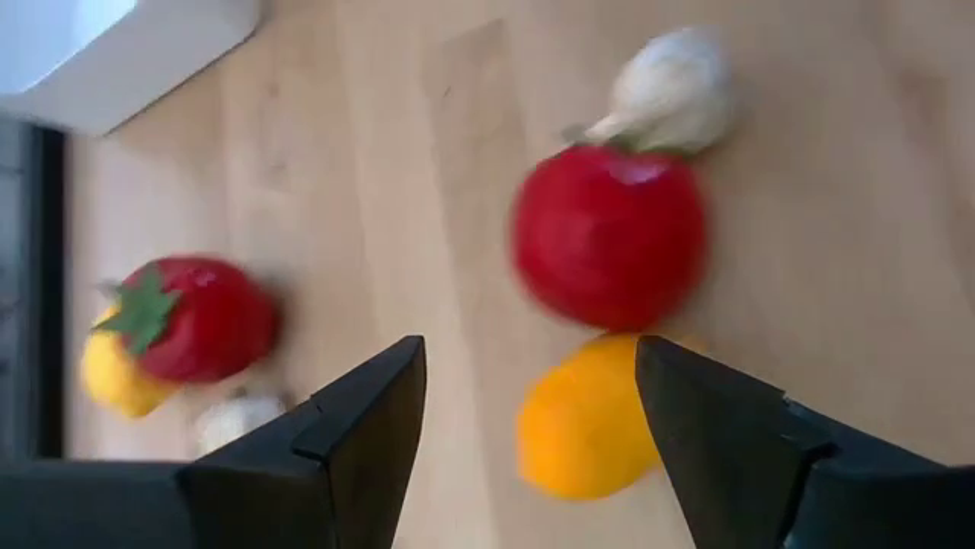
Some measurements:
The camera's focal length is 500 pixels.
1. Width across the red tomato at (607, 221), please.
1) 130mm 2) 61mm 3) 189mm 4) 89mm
2
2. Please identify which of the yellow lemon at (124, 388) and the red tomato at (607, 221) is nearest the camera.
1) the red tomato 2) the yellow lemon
1
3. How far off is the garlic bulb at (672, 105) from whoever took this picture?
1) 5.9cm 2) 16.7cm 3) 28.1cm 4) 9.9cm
2
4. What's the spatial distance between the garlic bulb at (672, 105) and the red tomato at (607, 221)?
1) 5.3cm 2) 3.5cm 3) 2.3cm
1
